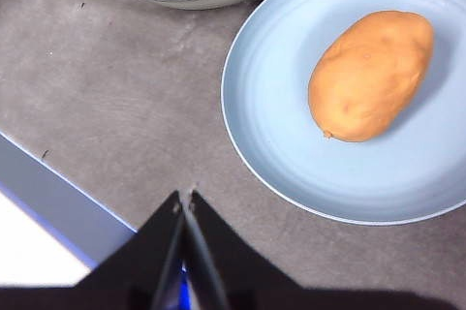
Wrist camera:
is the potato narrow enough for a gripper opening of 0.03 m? no
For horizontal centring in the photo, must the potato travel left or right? left
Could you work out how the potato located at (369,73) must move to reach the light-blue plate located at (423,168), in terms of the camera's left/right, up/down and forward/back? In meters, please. 0.044 to the right; 0.060 down; 0.021 forward
